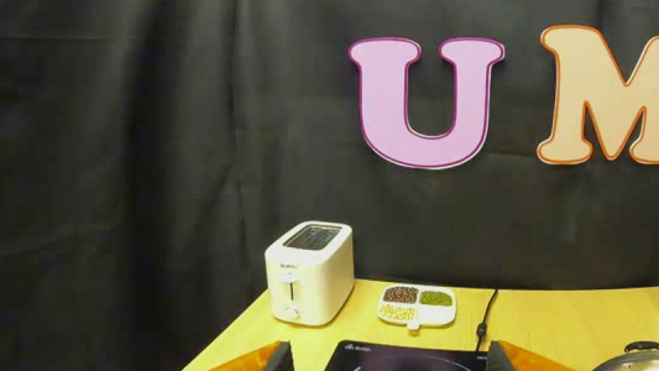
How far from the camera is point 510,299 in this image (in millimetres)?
738

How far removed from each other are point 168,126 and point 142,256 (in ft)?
0.995

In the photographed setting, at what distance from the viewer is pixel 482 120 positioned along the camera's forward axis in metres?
0.711

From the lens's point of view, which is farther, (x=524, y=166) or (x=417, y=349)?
(x=524, y=166)

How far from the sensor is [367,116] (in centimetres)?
79.2

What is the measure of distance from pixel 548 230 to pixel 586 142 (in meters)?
0.220

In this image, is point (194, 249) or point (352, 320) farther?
point (194, 249)

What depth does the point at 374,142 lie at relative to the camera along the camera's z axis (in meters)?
0.799

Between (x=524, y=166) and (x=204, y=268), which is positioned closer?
(x=524, y=166)

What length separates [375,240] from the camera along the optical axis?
850 mm

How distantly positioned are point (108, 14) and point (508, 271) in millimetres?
993

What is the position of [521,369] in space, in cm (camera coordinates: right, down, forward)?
(6.4, 7.5, 11.3)

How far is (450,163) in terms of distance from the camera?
29.77 inches

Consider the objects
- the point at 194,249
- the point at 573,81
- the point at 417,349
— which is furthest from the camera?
the point at 194,249

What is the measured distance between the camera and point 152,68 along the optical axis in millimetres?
716

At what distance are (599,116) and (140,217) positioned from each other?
925 mm

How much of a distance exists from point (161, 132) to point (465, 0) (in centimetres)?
68.2

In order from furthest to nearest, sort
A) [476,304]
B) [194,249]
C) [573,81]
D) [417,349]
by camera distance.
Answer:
[194,249], [476,304], [573,81], [417,349]

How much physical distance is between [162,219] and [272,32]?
1.691 feet

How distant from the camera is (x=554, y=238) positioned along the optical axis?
710 mm

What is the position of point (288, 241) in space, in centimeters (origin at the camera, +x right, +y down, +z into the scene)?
(-7.9, 12.0, 73.8)

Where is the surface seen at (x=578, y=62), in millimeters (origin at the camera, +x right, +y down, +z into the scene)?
(465, -269, 609)

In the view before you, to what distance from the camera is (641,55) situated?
0.552 m
